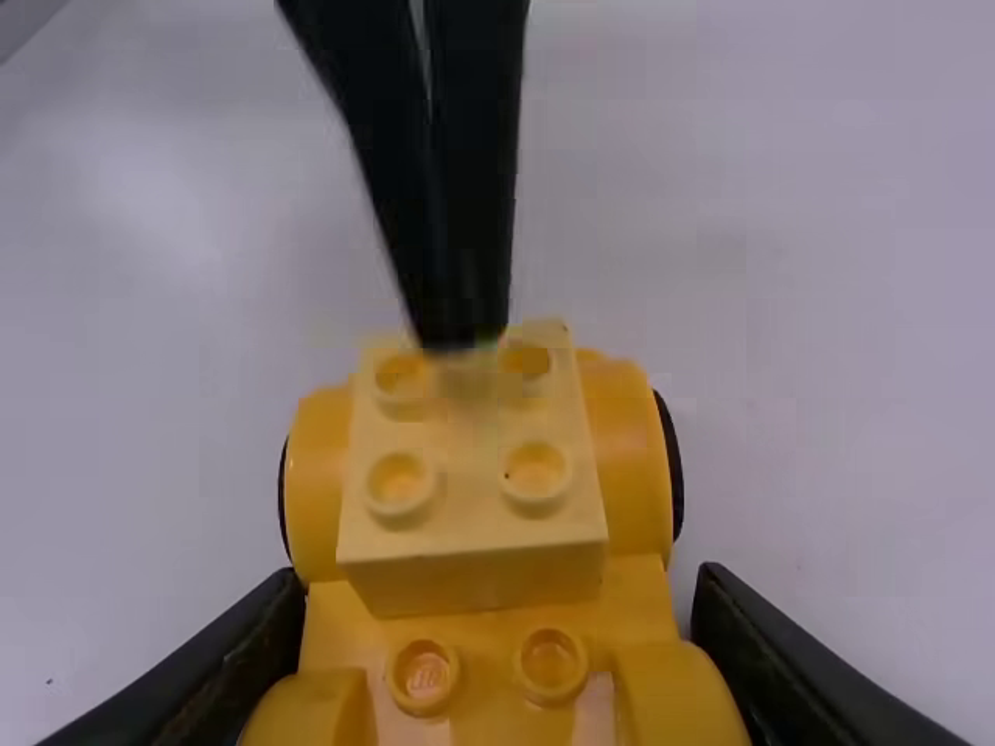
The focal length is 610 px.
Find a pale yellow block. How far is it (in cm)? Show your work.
Pixel: (470, 544)
Opposite edges: (343, 491), (593, 454)
Apparent size = √((593 − 343)² + (491 − 454)²) = 253 px
Physical size ≈ 3.1 cm
Depth = focal length × physical size / apparent size = 610 × 3.1 / 253 = 7.5 cm
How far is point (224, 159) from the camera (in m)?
0.21
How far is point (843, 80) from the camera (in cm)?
20.3
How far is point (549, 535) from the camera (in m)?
0.07
